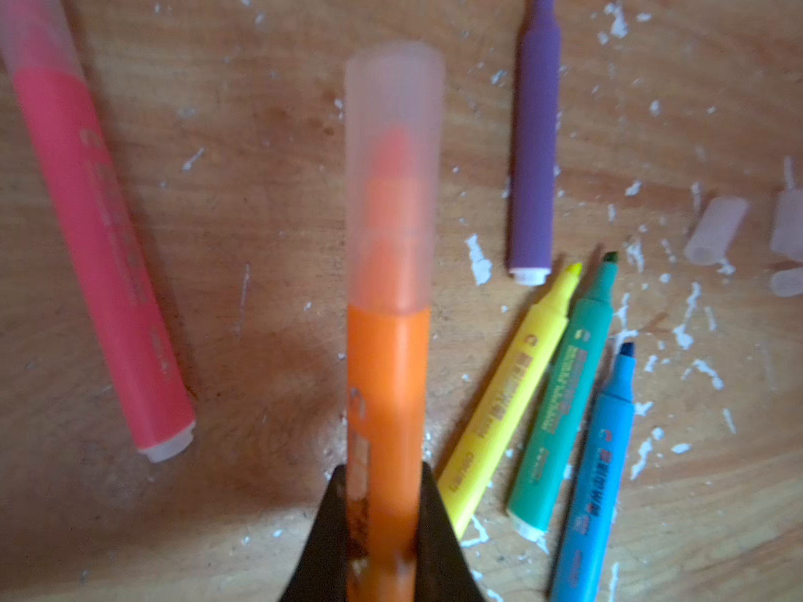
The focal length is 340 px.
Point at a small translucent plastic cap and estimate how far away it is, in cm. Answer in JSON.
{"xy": [718, 224], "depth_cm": 18.2}
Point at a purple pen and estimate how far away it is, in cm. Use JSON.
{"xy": [531, 211], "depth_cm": 13.7}
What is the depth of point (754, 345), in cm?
21.2
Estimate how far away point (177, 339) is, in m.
0.104
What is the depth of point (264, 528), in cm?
11.2
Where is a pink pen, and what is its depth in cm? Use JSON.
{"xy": [29, 23], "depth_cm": 8.6}
